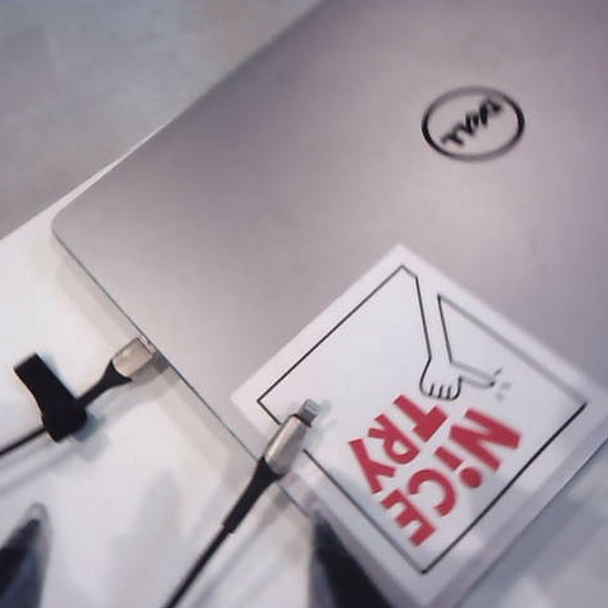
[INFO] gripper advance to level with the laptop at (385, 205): 162 millimetres
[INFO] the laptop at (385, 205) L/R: right
